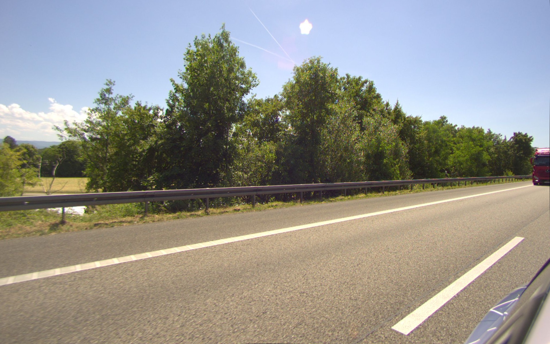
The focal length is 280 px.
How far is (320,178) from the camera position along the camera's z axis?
16.5 meters

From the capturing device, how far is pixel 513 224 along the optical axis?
25.3 feet

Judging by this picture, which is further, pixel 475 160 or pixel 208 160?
pixel 475 160

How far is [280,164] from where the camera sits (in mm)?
14794

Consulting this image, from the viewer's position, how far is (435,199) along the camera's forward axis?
13.8 metres

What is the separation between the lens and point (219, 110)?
14335mm

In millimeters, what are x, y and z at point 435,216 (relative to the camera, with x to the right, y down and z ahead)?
(5120, 1436, 8863)

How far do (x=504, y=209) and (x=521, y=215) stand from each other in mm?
1563

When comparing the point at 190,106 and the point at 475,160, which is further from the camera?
the point at 475,160

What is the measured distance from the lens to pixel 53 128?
588 inches

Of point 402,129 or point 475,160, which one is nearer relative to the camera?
point 402,129

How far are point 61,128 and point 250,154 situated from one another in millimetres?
10207

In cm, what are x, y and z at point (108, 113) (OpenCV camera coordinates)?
(-978, -323, 1713)

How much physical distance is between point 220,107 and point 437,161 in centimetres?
2820

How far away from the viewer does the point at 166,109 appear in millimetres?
17167

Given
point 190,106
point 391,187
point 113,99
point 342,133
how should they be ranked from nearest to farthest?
point 190,106, point 113,99, point 391,187, point 342,133

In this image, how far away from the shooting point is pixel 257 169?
14441 mm

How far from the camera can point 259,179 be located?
14.0m

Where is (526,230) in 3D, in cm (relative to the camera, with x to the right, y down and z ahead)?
(622, 145, 694)

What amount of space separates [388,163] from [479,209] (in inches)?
416

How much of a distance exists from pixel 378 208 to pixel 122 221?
8.45 m

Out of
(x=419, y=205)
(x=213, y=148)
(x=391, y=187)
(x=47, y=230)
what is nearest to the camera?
(x=47, y=230)

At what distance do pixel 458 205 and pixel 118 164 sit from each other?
51.9ft
